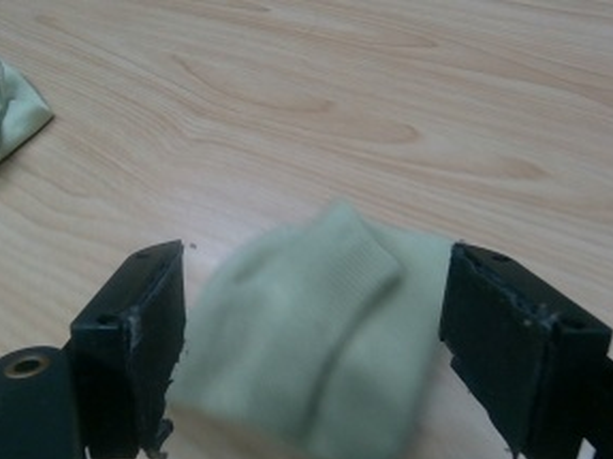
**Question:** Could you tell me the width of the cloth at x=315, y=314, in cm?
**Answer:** 6.7 cm

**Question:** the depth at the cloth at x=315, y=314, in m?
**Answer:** 0.125 m

